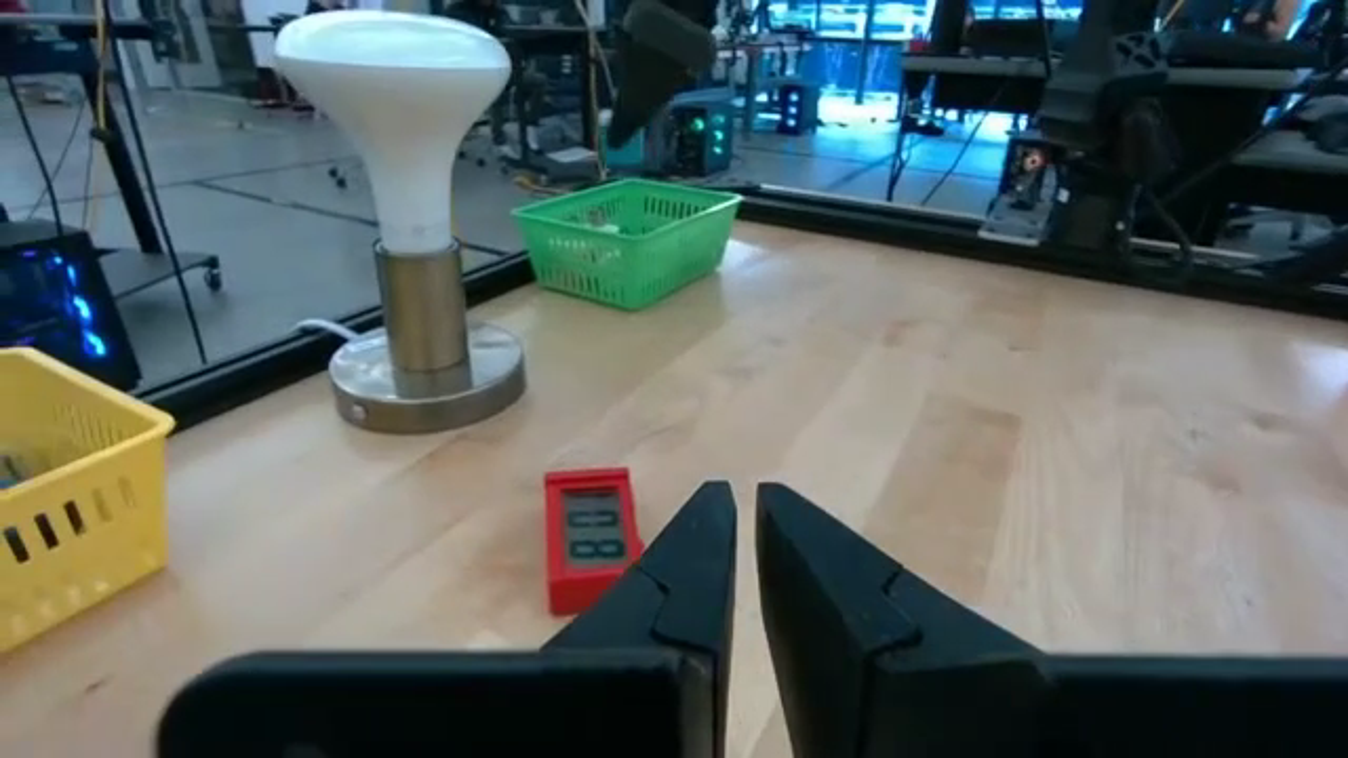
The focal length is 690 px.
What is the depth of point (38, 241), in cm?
179.1
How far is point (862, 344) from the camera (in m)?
0.431
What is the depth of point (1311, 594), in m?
0.245
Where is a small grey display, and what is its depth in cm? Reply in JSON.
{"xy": [592, 527], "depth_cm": 25.0}
